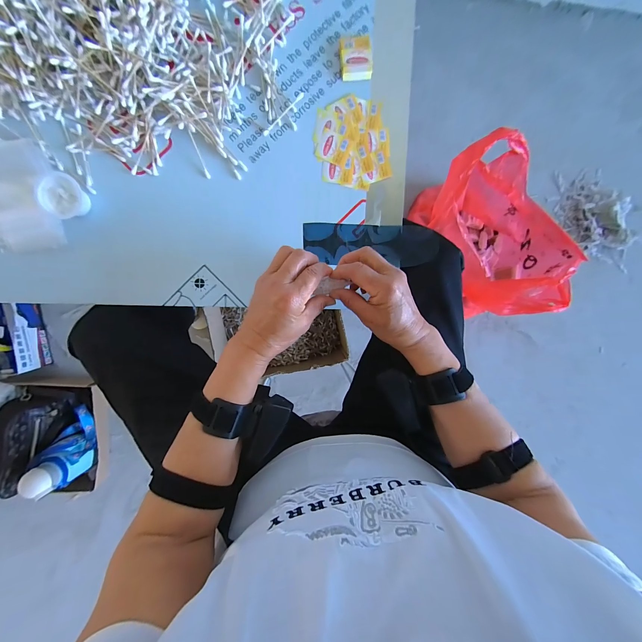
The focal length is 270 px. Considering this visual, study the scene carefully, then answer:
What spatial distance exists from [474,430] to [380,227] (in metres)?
0.29

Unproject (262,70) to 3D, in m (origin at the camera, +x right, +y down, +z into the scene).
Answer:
(-0.077, -0.327, 0.354)

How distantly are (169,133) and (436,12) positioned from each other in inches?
37.70

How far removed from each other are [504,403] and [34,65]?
1.37 metres

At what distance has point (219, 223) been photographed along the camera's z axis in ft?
1.26

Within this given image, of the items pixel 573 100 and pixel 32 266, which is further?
pixel 573 100

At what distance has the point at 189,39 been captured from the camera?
0.34 m

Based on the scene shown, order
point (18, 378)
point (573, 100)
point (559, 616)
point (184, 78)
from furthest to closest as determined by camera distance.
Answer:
point (573, 100)
point (18, 378)
point (184, 78)
point (559, 616)

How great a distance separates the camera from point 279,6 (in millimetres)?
351

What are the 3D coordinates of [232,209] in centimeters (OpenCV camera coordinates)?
(-12.6, -15.7, 38.4)

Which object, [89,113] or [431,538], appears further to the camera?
[89,113]

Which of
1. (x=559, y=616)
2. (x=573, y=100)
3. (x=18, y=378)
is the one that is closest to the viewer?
(x=559, y=616)

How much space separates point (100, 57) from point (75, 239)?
0.731 feet

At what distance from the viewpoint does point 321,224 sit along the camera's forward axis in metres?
0.40

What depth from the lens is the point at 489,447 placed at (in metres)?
0.28

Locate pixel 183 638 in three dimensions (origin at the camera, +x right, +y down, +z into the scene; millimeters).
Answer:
(-73, 169, 144)

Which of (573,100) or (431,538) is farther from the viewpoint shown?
(573,100)

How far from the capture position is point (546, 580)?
0.524 feet

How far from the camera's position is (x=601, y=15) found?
2.676 feet

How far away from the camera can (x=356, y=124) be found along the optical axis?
0.38 m

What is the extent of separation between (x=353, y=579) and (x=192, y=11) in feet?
1.99

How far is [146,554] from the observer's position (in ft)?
0.72

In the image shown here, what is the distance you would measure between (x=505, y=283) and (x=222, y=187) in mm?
682
